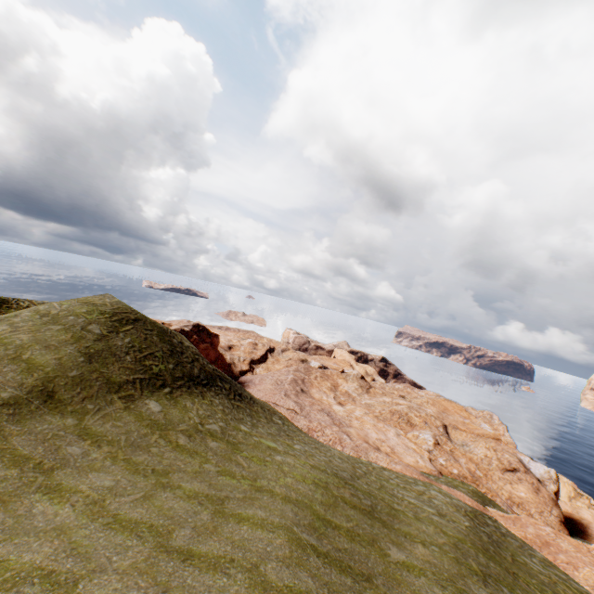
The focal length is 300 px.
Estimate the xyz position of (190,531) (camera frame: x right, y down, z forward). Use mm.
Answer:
(-3458, 7626, 9664)

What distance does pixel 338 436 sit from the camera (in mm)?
31031

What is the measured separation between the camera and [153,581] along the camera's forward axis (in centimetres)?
682

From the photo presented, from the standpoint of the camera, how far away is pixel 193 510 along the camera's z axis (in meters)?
11.1

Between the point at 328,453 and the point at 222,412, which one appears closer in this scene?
the point at 222,412

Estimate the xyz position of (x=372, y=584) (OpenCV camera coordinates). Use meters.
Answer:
(2.43, 9.23, 9.55)

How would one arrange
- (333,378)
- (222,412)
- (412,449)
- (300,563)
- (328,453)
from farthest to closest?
(333,378)
(412,449)
(328,453)
(222,412)
(300,563)

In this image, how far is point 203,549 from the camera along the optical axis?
28.6 ft

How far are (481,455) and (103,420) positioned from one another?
43891 millimetres

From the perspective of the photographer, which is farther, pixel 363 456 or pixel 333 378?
pixel 333 378

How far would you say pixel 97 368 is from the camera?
18.7m

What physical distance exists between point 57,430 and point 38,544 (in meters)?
7.83

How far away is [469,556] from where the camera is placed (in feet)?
47.6

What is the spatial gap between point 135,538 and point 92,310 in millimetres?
19340

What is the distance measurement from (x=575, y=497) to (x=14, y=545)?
73.8 meters

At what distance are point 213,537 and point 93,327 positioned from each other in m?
17.6

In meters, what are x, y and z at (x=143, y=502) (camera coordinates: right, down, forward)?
(-5.58, 7.47, 10.80)

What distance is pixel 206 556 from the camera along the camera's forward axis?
8.36m

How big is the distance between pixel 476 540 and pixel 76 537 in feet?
66.1

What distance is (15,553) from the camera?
7.27 metres

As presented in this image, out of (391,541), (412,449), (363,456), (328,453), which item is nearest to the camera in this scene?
(391,541)

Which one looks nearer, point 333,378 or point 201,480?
point 201,480

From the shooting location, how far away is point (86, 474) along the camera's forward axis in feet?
38.8
